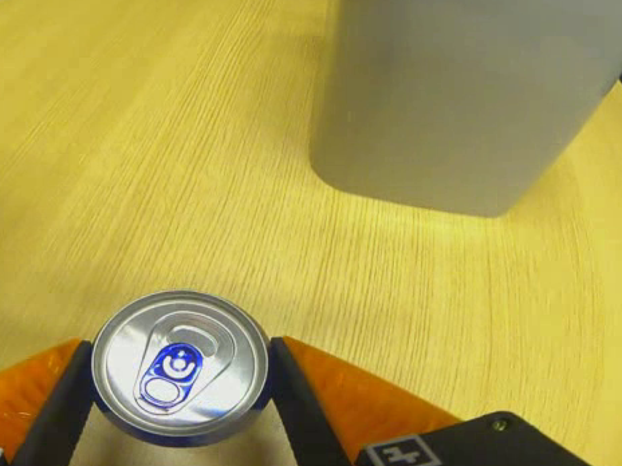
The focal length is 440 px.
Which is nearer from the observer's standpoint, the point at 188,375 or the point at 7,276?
the point at 188,375

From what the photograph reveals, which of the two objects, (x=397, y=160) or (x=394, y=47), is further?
(x=397, y=160)

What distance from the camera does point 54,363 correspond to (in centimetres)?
11.8

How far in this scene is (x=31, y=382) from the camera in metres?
0.103

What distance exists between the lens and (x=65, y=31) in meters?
0.368

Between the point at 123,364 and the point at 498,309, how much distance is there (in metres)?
0.256

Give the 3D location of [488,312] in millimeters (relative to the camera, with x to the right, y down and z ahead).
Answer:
(131, 67, 283)

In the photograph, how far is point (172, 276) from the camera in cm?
24.7

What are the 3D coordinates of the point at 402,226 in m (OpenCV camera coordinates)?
(0.069, -0.003, 0.313)

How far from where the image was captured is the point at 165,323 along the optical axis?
13.5cm

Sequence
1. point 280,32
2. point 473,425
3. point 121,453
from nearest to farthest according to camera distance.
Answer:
point 473,425, point 121,453, point 280,32

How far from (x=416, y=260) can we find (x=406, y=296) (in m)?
0.034

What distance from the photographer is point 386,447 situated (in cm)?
8.5

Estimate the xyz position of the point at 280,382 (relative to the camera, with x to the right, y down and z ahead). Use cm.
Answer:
(-0.7, 5.8, 13.8)

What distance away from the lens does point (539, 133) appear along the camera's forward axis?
0.246m

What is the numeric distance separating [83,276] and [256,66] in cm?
27.7

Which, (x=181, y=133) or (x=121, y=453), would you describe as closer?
(x=121, y=453)

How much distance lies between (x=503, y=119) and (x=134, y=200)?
0.253 meters

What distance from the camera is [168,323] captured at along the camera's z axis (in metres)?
0.135

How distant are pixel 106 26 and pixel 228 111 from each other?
0.219 meters

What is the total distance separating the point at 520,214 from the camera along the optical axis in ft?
1.127

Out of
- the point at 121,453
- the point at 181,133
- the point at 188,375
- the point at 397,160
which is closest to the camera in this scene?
the point at 188,375

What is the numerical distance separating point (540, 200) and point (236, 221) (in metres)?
0.282
